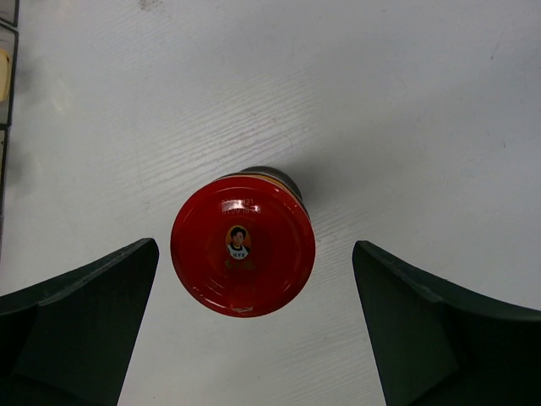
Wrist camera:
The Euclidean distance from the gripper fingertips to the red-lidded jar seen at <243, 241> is 0.012 meters.
